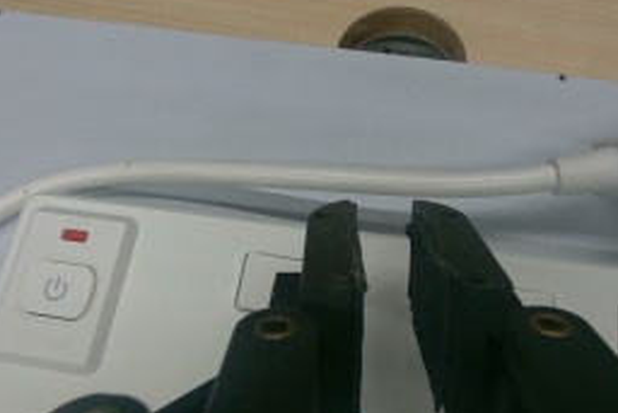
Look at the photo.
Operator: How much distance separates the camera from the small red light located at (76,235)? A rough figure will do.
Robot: 13 cm
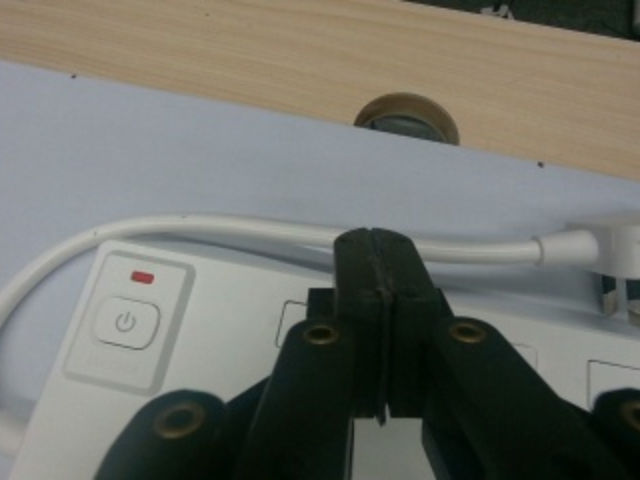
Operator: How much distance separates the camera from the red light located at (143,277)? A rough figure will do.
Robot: 13 cm
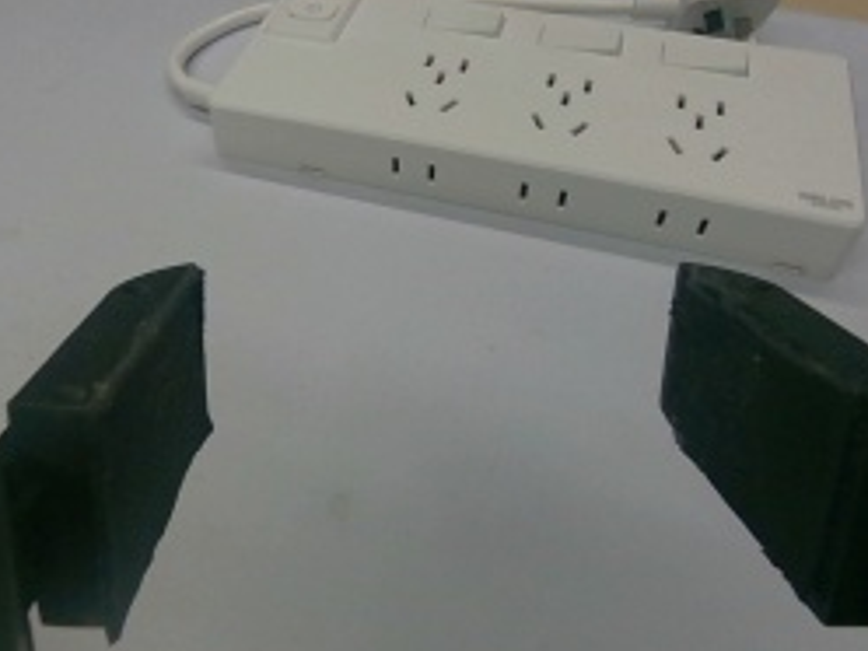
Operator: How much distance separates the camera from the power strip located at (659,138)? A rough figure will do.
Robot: 24 cm
